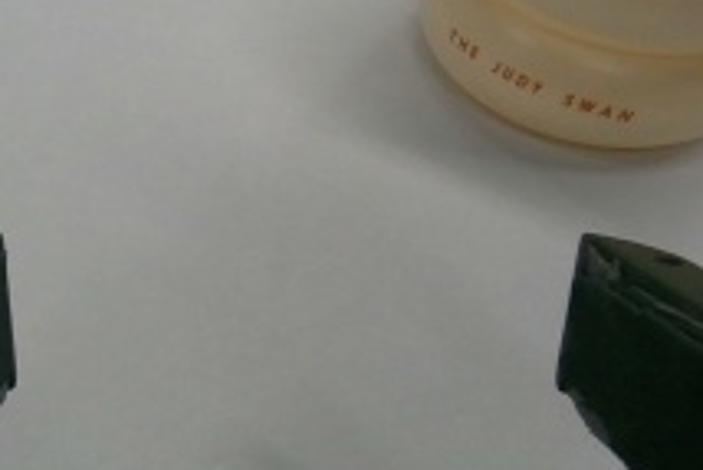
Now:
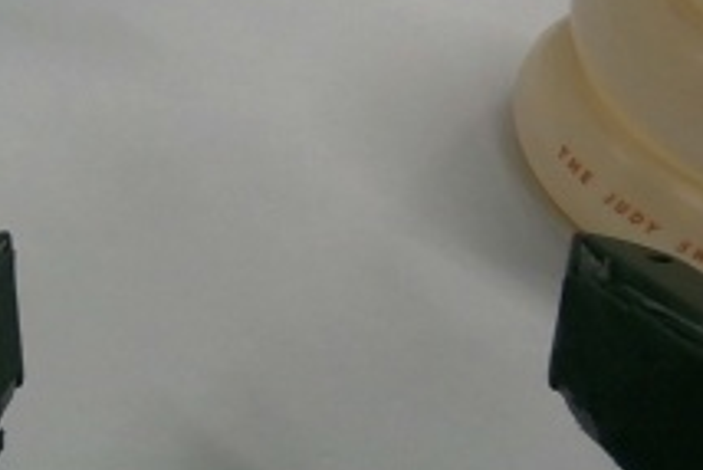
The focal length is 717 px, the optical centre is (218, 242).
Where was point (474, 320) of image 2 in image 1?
[382, 196]
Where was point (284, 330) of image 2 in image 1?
[200, 220]
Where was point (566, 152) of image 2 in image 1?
[457, 35]
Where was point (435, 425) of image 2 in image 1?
[340, 285]
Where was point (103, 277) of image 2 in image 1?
[39, 194]
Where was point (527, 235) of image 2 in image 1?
[437, 120]
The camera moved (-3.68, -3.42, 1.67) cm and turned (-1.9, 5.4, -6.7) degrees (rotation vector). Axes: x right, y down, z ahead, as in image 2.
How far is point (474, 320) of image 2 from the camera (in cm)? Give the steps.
Same point in image 1: (382, 196)
Lens distortion: small
Corrected for the turn = (382, 196) rotated by (1.9, -5.4, 6.7) degrees = (318, 188)
Disparity in x = 318 - 474 = -156 px
Pixels from centre = 318 - 218 = 100 px
Depth = (focal length · move right - pixels from centre · move ahead) / disparity = (717 · (-3.68) - 100 · 1.67) / (-156) = (-2638.56 - 167) / (-156) = -2805.56 / (-156) = 18.0 cm
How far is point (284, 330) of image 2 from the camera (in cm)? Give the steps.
Same point in image 1: (200, 220)
Lens distortion: small
Corrected for the turn = (200, 220) rotated by (1.9, -5.4, 6.7) degrees = (136, 190)
Disparity in x = 136 - 284 = -148 px
Pixels from centre = 136 - 218 = -82 px
Depth = (focal length · move right - pixels from centre · move ahead) / disparity = (717 · (-3.68) - (-82) · 1.67) / (-148) = (-2638.56 - (-136.94)) / (-148) = -2501.62 / (-148) = 16.9 cm
